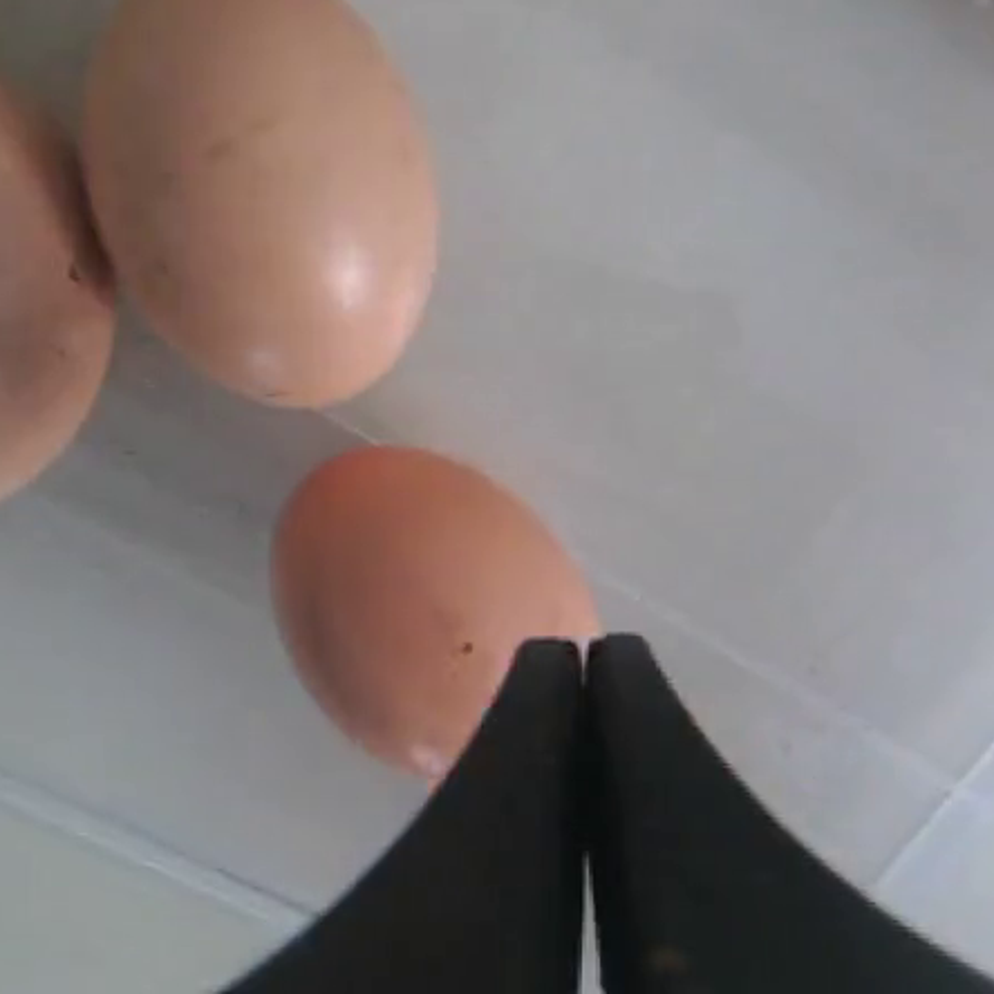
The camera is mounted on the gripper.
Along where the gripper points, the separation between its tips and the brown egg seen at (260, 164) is 3cm.
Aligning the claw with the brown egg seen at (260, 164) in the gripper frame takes 4cm to the left and 6cm up.
